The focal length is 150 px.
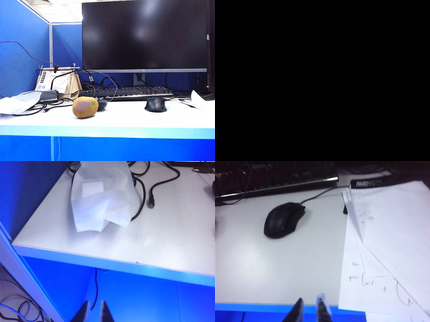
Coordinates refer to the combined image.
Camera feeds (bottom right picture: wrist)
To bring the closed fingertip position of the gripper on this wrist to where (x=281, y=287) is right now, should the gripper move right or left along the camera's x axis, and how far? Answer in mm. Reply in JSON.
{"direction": "left", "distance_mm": 56}

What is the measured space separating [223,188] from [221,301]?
0.361m

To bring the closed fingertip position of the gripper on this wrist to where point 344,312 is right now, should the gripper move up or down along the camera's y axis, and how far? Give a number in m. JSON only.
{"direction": "down", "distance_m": 0.056}

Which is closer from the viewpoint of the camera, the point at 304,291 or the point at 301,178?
the point at 304,291

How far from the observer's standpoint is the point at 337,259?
0.861ft

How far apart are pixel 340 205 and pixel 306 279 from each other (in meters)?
0.222

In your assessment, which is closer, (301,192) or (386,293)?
(386,293)

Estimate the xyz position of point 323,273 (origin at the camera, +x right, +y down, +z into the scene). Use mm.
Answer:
(-1, 52, 243)

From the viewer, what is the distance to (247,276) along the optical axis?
0.825ft

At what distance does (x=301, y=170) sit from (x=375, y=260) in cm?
38.0

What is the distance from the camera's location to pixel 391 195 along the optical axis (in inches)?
15.76

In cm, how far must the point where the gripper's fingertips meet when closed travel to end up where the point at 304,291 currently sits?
13.5

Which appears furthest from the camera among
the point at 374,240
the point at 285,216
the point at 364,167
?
the point at 364,167

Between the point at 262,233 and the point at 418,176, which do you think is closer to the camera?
the point at 262,233

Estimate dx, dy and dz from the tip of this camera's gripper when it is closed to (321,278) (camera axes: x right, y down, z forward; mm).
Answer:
(5, 22, 141)

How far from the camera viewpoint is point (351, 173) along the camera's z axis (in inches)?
21.24

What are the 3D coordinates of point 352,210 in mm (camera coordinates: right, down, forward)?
(67, -72, 366)

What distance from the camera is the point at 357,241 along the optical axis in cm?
29.0

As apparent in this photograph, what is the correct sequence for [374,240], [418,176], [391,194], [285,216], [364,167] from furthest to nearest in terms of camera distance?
1. [364,167]
2. [418,176]
3. [391,194]
4. [285,216]
5. [374,240]

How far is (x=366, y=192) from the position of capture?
16.69 inches

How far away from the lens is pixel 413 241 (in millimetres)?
275

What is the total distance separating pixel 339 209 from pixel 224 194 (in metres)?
0.346

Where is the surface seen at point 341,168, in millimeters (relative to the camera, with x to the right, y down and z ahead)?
(65, -272, 578)

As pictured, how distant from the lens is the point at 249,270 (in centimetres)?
25.9

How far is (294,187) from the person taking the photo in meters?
0.452

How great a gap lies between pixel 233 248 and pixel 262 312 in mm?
159

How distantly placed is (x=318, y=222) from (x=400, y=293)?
211 mm
